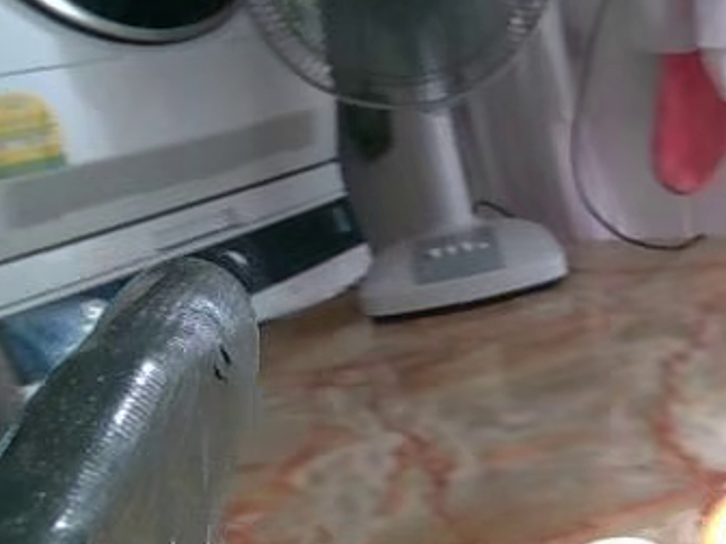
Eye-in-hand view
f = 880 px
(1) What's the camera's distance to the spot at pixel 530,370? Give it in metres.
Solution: Somewhere near 0.724 metres.
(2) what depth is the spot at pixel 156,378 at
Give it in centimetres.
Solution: Looks like 7.8 centimetres.
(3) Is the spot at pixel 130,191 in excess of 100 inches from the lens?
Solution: No
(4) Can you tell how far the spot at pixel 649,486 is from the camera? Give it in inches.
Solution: Depth: 19.7 inches.
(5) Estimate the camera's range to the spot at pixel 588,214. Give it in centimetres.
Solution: 113.2 centimetres or so.
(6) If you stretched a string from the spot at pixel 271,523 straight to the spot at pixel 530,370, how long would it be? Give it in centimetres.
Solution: Close to 26.0 centimetres.
